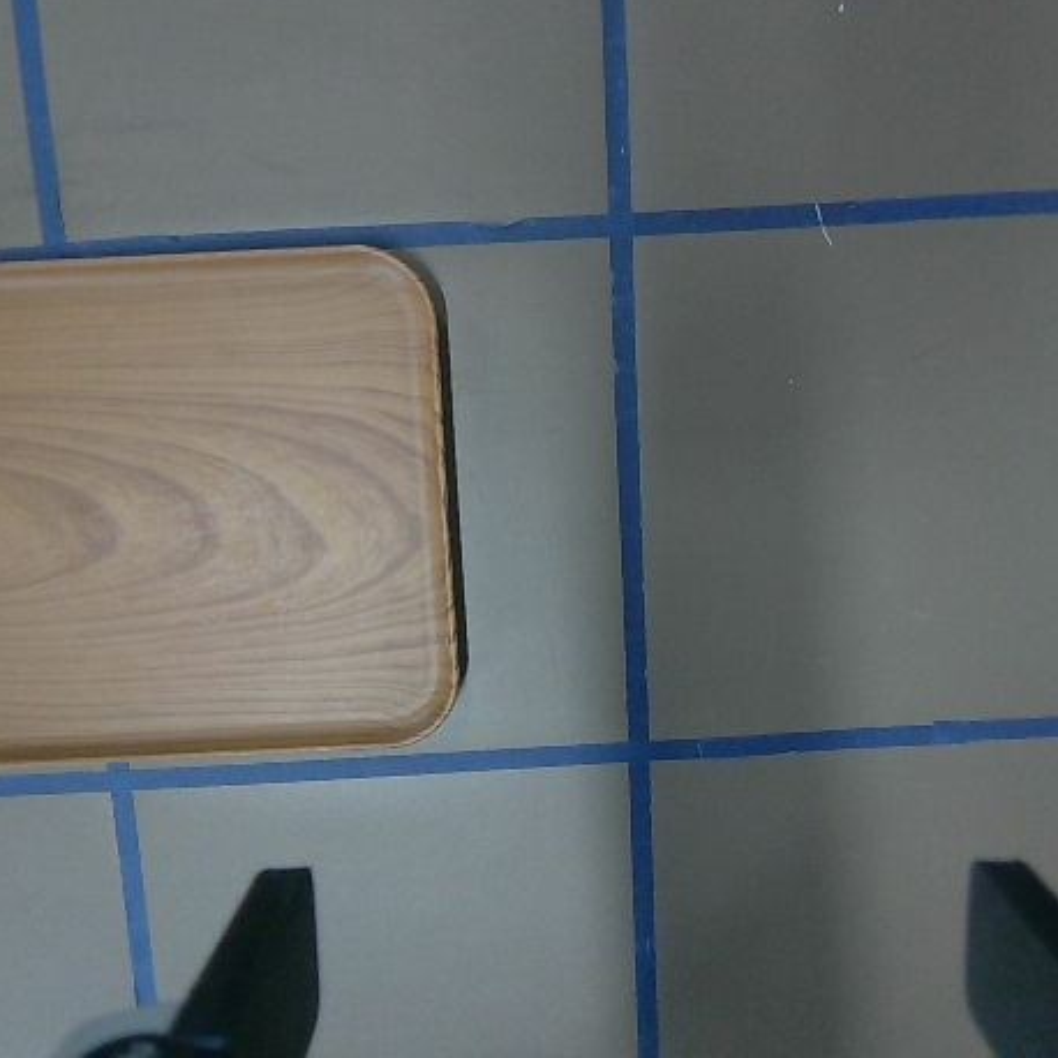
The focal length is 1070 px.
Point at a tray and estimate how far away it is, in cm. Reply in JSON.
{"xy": [125, 497], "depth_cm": 47.9}
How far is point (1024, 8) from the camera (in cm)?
45.3
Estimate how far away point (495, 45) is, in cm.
45.2
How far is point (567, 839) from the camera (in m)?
0.51
